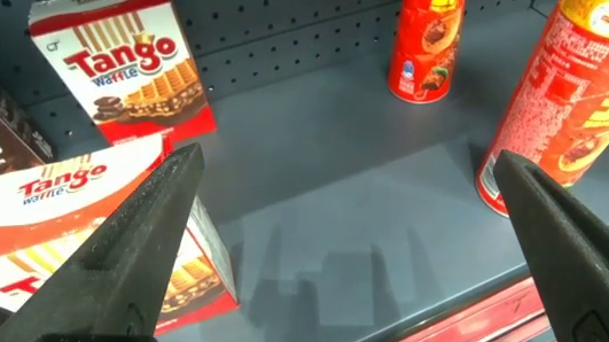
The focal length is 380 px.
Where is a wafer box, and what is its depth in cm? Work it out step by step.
Pixel: (106, 29)
Opposite edges: (69, 86), (185, 44)
Apparent size = sqrt((185 - 69)^2 + (86 - 44)^2) = 123 px
Physical size: about 9.6 cm
Distance from the camera = focal length * physical size / apparent size = 380 * 9.6 / 123 = 29.7 cm
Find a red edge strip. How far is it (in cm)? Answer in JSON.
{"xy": [460, 333], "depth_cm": 27.5}
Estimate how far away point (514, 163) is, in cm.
11.6
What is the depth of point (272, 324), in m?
0.266
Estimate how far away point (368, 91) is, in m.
0.414
